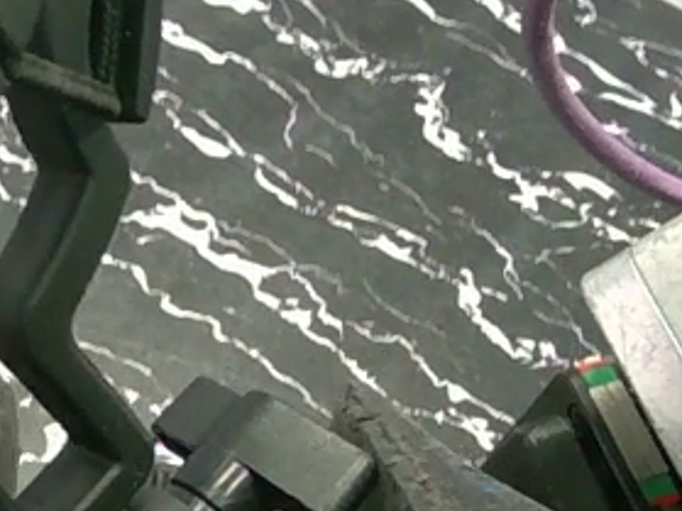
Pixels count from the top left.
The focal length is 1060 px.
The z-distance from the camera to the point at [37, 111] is 0.093 m.
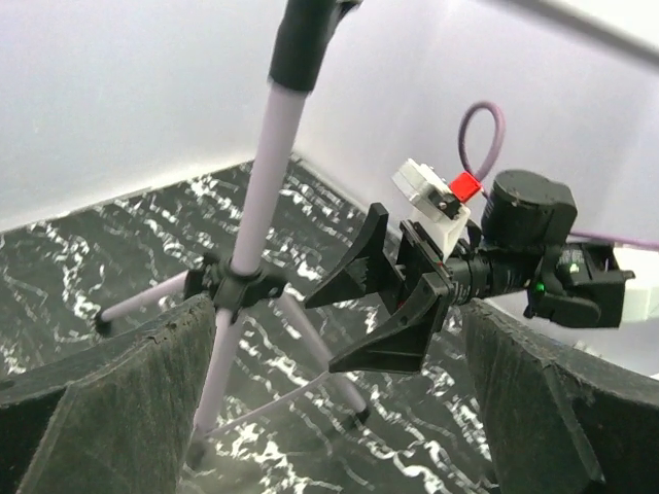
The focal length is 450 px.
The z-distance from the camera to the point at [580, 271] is 0.372 m.
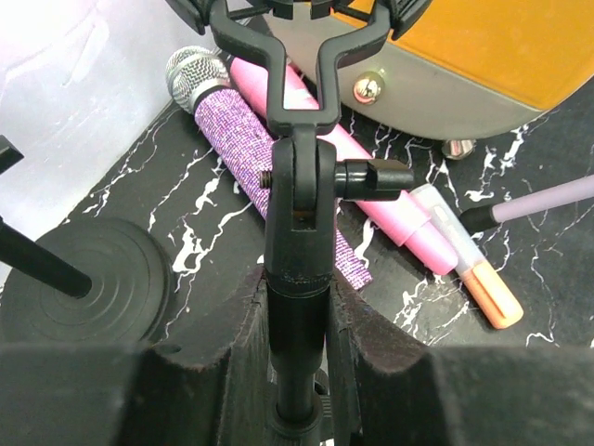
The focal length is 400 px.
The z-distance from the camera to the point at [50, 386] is 0.032 m.
